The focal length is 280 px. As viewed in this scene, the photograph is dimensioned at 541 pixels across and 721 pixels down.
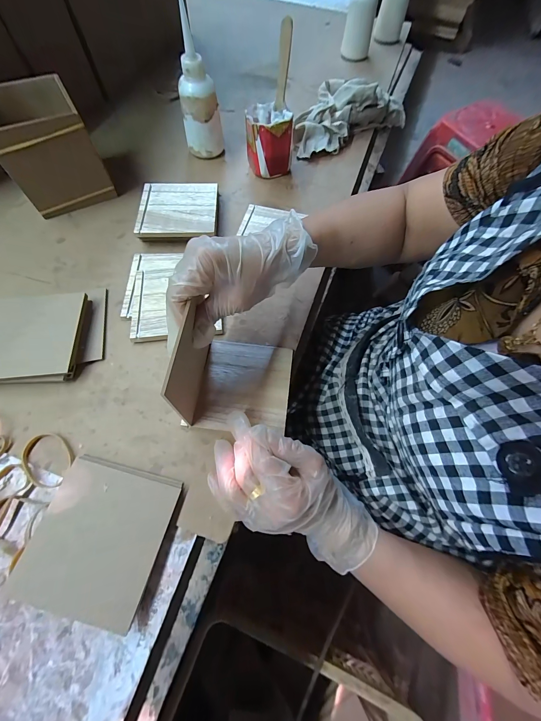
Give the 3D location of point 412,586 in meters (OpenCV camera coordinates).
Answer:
(0.129, 0.205, 0.250)

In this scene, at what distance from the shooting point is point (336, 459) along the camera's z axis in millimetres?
341

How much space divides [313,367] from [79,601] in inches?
13.19

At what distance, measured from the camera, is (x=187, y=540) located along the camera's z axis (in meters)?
0.25

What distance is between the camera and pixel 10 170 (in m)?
0.35

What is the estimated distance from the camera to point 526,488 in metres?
0.15

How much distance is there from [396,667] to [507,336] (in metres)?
1.03

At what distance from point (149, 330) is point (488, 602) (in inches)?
16.16

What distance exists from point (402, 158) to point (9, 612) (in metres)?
2.40

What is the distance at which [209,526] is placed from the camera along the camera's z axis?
253 millimetres

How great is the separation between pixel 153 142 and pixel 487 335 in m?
0.60

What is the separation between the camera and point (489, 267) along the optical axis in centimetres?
17.7

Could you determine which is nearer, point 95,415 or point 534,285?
point 534,285

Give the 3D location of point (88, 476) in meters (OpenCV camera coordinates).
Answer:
(-0.170, 0.109, 0.257)

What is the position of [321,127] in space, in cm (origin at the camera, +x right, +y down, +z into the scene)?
(8.8, -40.3, 47.5)

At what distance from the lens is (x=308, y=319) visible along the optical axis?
1.159 ft

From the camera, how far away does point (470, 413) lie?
183 mm

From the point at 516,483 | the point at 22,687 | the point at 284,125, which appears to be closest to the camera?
the point at 516,483

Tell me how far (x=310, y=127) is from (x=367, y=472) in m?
0.55

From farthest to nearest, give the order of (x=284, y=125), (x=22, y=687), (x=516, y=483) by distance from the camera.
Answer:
(x=284, y=125)
(x=22, y=687)
(x=516, y=483)

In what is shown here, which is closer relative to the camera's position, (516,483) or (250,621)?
(516,483)

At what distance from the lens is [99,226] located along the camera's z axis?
40.9cm

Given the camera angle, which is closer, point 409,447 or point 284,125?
point 409,447
